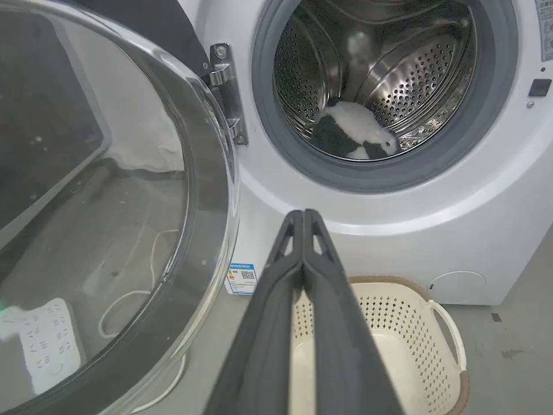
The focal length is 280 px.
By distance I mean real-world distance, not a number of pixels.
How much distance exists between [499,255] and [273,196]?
42.2cm

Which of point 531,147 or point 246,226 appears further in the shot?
point 246,226

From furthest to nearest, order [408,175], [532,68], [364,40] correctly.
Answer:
1. [364,40]
2. [408,175]
3. [532,68]

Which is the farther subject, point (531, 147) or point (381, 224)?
point (381, 224)

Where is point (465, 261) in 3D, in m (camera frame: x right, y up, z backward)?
(0.351, -0.103, -0.487)

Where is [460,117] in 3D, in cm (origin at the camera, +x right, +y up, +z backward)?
(27.3, 13.4, -38.3)

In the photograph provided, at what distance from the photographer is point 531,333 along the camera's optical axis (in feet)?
1.706

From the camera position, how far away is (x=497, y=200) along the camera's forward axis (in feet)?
1.300

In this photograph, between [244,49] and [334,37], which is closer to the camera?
[244,49]

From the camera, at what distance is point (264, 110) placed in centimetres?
40.4

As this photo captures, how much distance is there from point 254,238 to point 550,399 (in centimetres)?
60.9

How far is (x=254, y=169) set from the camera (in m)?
0.468

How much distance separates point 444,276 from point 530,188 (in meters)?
0.227

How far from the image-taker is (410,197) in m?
0.446

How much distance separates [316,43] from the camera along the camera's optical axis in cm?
65.2

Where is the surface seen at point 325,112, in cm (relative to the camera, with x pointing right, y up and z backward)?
(10.8, 20.9, -60.5)

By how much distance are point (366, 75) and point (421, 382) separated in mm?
679

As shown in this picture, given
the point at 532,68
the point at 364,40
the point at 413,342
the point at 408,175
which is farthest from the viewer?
the point at 364,40

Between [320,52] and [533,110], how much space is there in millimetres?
480

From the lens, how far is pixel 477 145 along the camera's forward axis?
0.375 metres

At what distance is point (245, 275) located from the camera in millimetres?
622

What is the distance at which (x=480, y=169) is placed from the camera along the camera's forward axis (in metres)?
0.390

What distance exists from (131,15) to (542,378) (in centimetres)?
80.8
